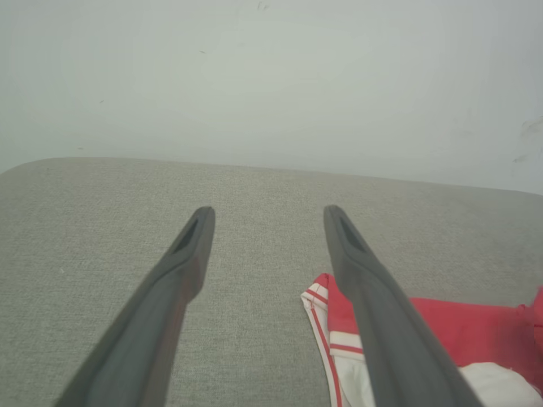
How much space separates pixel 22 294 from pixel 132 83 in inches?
18.00

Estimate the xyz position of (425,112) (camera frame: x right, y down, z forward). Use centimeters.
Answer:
(36.3, -21.7, 63.5)

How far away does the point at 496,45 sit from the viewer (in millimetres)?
562

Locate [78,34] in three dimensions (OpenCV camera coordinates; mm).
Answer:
(-361, -315, 502)

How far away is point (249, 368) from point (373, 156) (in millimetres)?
603

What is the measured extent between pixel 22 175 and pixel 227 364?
1.391 feet

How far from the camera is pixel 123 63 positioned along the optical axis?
0.54 m

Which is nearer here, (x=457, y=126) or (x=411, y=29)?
(x=411, y=29)

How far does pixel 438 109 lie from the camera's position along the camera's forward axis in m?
0.64

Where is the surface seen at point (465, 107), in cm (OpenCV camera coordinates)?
(46.4, -23.0, 63.7)

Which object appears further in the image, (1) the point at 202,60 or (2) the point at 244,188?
(1) the point at 202,60

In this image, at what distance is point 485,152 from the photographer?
710 millimetres

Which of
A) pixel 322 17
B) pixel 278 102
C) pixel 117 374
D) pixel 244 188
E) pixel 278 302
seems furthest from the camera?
pixel 278 102

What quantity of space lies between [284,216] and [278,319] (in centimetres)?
15.2

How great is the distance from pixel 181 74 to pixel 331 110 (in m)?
0.33

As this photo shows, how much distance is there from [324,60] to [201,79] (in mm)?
254

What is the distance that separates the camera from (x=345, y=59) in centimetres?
55.7

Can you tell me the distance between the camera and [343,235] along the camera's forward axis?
89 millimetres

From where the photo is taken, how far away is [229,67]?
551 millimetres

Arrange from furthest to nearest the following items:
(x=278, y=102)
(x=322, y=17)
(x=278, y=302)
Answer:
1. (x=278, y=102)
2. (x=322, y=17)
3. (x=278, y=302)

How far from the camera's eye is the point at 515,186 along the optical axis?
2.568 feet

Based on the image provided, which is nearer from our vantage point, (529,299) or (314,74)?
(529,299)

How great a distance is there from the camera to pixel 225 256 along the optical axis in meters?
0.30
